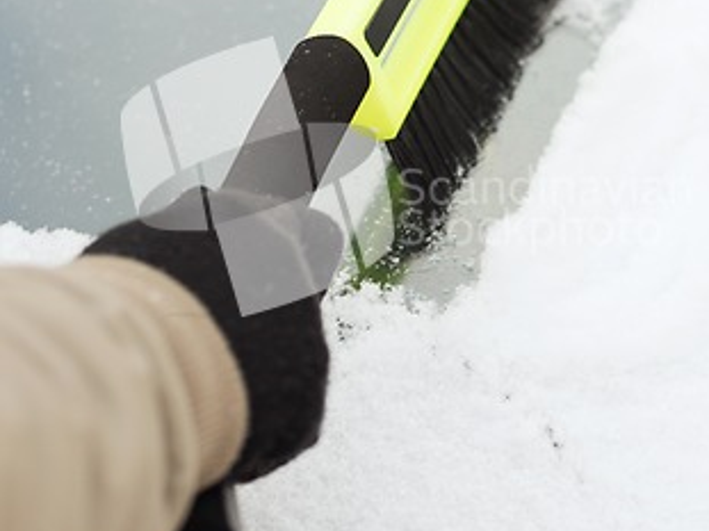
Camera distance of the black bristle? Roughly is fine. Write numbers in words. one hundred one centimetres
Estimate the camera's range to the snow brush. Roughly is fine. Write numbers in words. ninety-three centimetres
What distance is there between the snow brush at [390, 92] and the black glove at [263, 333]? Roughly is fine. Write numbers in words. twenty-five centimetres
